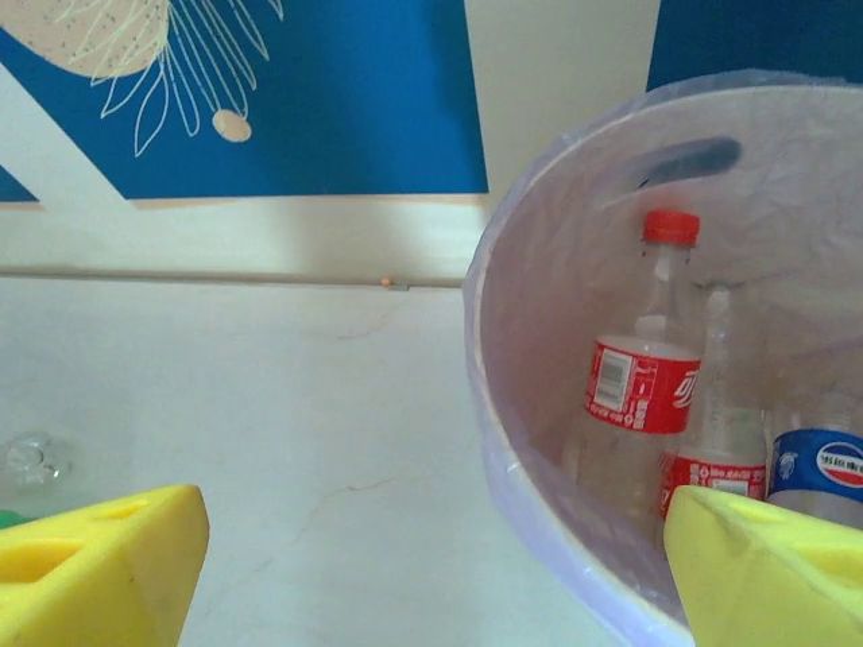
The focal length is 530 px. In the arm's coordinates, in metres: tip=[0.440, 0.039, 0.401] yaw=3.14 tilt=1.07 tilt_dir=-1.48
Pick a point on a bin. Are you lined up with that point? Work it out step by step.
Bin: at (540, 498)
Spot straight below the gripper: (516, 641)
Offset right in the image ≈ 0.021 m
Offset up in the image ≈ 0.026 m
Image right, in the arm's axes = (cos(yaw), sin(yaw)) = (cos(3.14), sin(3.14)) = (-1.000, 0.002)
Image up, in the arm's axes = (-sin(yaw), cos(yaw)) = (-0.002, -1.000)
Move = offset right × image right + offset up × image up = 0.021 × (-1.000, 0.002) + 0.026 × (-0.002, -1.000) = (-0.021, -0.026) m
Goal = tip + move = (0.440, 0.039) + (-0.021, -0.026) = (0.419, 0.013) m
Distance to move = √((-0.021)² + (-0.026)²) = 0.033 m
Lined up (within 0.02 m)? 0.033 ≥ 0.02, so no
